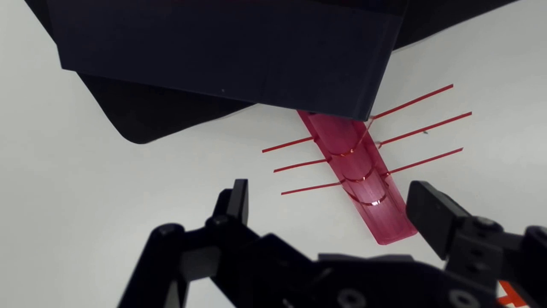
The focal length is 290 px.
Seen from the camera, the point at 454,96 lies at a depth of 0.238 metres.
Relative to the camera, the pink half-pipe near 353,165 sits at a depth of 0.247 metres.
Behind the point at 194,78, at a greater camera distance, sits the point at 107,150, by 0.100 metres.
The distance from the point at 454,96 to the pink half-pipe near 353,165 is 0.098 metres.
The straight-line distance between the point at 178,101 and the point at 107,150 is 0.097 metres.
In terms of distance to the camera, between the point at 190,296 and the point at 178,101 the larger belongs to the point at 190,296.
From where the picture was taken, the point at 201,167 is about 0.292 metres away.
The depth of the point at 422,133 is 0.257 metres.
